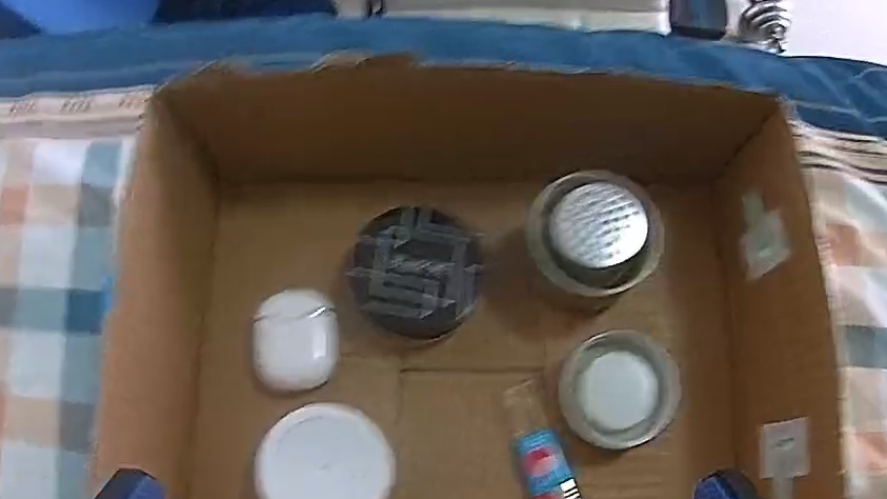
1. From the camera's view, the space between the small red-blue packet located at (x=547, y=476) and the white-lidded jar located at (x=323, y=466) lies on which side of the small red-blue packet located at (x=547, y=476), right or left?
left
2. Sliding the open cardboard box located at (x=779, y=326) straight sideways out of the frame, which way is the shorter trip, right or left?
right
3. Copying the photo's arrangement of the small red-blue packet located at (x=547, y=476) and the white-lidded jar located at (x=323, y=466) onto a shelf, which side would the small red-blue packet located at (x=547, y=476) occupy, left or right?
right
